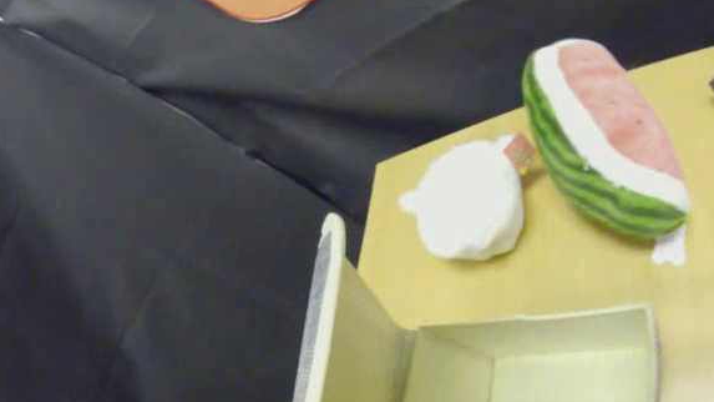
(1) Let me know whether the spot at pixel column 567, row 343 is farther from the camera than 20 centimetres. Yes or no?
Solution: Yes
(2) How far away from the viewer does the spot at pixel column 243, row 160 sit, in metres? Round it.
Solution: Looks like 0.95 metres.
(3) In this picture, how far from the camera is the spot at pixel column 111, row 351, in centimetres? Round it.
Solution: Roughly 68 centimetres.
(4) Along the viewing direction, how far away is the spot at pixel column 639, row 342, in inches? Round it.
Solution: It's 11 inches away.
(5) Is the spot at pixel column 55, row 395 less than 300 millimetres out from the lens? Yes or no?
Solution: No
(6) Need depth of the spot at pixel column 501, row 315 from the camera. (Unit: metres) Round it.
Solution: The camera is 0.45 metres from the spot at pixel column 501, row 315.
